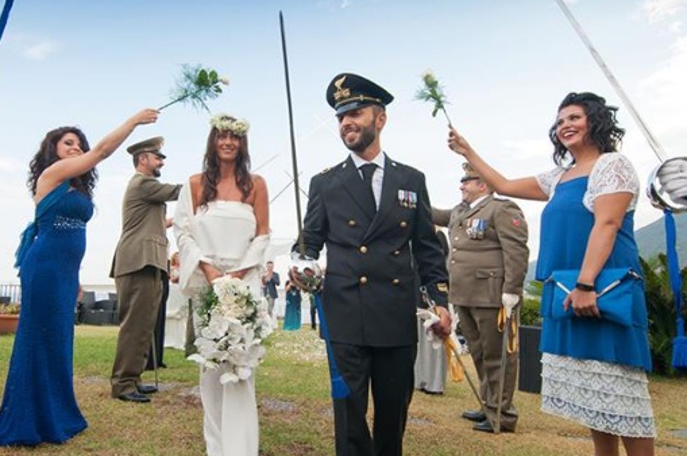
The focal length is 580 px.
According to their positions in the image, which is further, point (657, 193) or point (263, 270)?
point (263, 270)

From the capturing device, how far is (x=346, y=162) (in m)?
3.68

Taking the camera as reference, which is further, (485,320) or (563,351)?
(485,320)

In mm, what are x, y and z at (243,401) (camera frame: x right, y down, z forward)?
(-672, 1153, 3844)

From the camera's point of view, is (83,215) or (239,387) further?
(83,215)

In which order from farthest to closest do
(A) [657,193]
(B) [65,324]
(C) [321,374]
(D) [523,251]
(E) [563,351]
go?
(C) [321,374] → (D) [523,251] → (B) [65,324] → (E) [563,351] → (A) [657,193]

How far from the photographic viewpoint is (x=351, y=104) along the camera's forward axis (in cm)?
355

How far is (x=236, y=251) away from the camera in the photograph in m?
4.24

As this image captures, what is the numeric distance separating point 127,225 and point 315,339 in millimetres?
8355

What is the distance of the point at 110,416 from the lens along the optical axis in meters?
5.21

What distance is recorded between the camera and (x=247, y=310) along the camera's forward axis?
393 cm

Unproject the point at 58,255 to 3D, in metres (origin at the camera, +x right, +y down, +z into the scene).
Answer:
(-2.37, 0.23, 4.58)

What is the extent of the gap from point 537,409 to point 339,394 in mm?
4838

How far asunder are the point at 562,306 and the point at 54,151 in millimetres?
4196

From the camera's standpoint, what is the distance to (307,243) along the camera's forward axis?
362 cm

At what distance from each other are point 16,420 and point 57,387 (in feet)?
1.27

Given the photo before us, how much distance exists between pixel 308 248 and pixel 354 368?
79 cm

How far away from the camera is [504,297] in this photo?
5.99 meters

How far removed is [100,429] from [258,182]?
2500 millimetres

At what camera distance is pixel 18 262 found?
4.64 metres

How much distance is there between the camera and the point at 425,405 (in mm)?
7126

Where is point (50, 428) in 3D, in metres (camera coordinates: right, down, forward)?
(-2.25, 1.54, 4.27)

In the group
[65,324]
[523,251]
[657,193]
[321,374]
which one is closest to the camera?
[657,193]
